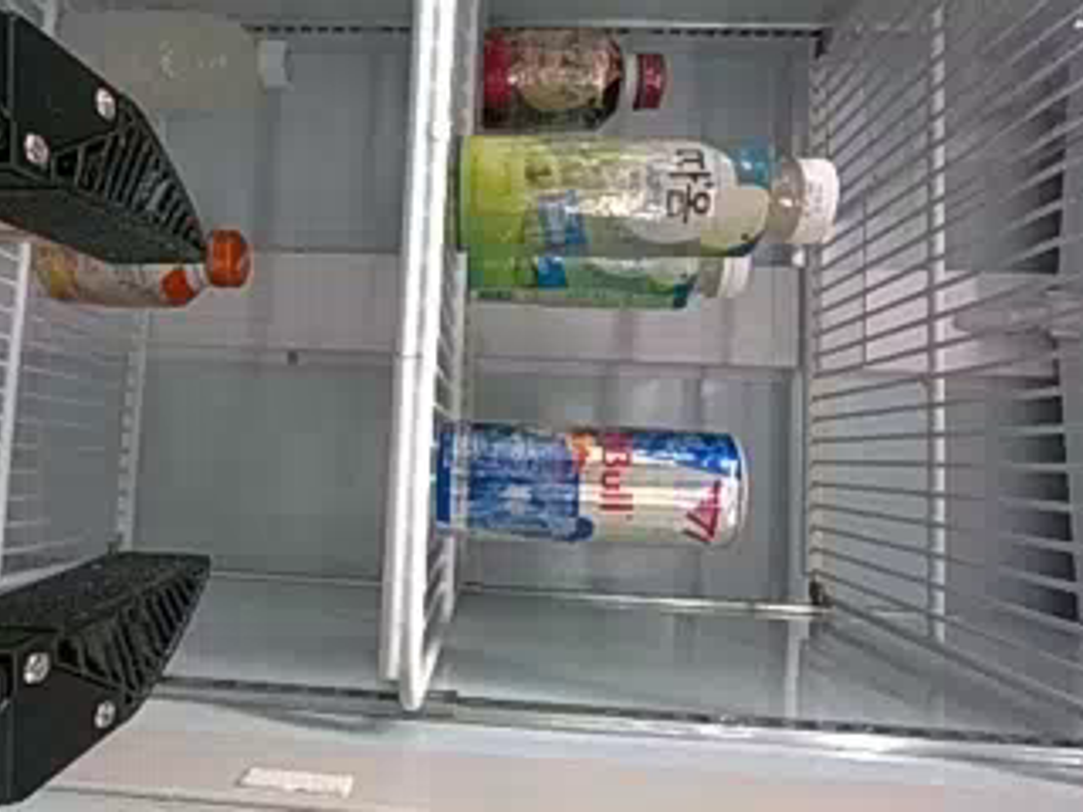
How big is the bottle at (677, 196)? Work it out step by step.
Physical size ~ 17.2 cm
Endpoints: (461, 196), (837, 196)
Apparent size = 837 - 461 = 376 px
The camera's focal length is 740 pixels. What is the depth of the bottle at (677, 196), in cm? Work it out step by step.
Distance from the camera = focal length * physical size / apparent size = 740 * 17.2 / 376 = 33.9 cm
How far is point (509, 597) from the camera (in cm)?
58.6
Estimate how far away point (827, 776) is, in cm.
25.7
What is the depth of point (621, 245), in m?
0.346
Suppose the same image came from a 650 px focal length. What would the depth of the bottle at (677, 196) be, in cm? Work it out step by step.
Distance from the camera = focal length * physical size / apparent size = 650 * 17.2 / 376 = 29.7 cm
